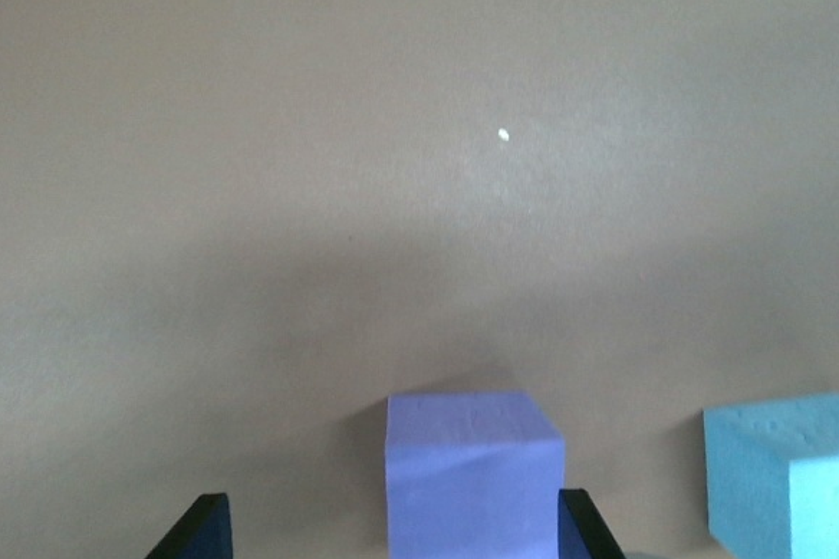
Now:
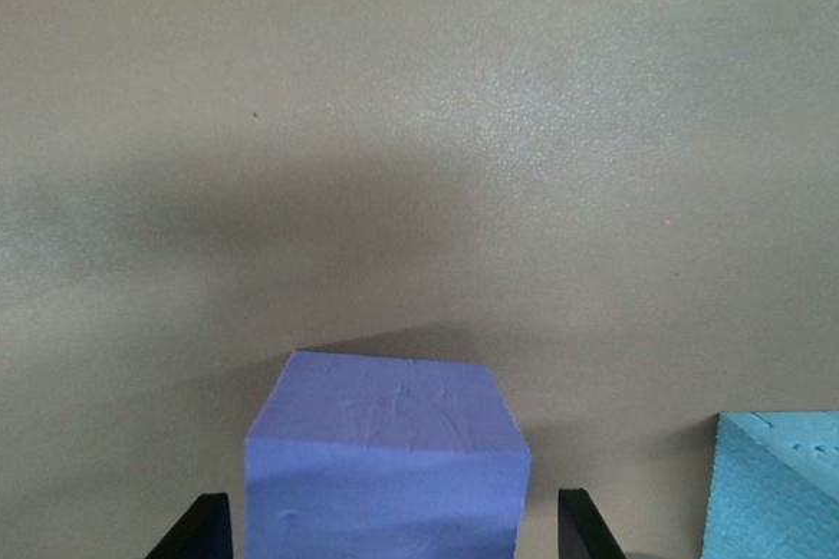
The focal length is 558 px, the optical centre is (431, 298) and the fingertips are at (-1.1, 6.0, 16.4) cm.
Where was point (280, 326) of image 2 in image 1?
[376, 378]
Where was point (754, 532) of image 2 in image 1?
[737, 493]
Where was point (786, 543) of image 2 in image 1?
[755, 496]
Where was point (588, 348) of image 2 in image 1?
[598, 372]
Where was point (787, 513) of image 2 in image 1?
[752, 473]
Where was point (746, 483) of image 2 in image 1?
[726, 457]
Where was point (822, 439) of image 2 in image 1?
[775, 416]
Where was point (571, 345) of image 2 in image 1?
[585, 371]
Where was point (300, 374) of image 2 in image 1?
[401, 410]
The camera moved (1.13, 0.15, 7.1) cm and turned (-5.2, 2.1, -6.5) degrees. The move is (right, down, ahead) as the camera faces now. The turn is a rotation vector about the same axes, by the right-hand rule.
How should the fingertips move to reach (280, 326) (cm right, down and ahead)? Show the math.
Match in image 1: (376, 378)
Lens distortion: small
Without the rotation = (376, 378) rotated by (5.2, -2.1, 6.5) degrees = (350, 319)
Shift in x = 350 - 280 = 70 px
Pixels from centre = 350 - 431 = -81 px
Depth = (focal length · move right - pixels from centre · move ahead) / shift = (558 · 1.13 - (-81) · 7.1) / 70 = (630.54 - (-575.1)) / 70 = 1205.64 / 70 = 17.2 cm
Right of the camera = (x - centre x) · depth / focal length = (280 - 431) · 17.2 / 558 = -4.7 cm
Down from the camera = (y - centre y) · depth / focal length = (326 - 298) · 17.2 / 558 = 0.9 cm
From the fingertips = (right, down, depth) - fingertips = (-4.7, 0.9, 17.2) - (-1.1, 6.0, 16.4) = (-3.6, -5.1, 0.8) cm
If I closed now, would that point be between the fingertips? no
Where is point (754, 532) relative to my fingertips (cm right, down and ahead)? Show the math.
Match in image 1: (737, 493)
Lens distortion: small
Without the rotation = (737, 493) rotated by (5.2, -2.1, 6.5) degrees = (683, 465)
Shift in x = 683 - 754 = -71 px
Pixels from centre = 683 - 431 = 252 px
Depth = (focal length · move right - pixels from centre · move ahead) / shift = (558 · 1.13 - 252 · 7.1) / (-71) = (630.54 - 1789.2) / (-71) = -1158.66 / (-71) = 16.3 cm
Right of the camera ≈ 9.6 cm
Down from the camera ≈ 6.9 cm
From the fingertips = (right, down, depth) - fingertips = (9.6, 6.9, 16.3) - (-1.1, 6.0, 16.4) = (10.7, 0.9, -0.1) cm
If I closed now, would that point be between the fingertips? no
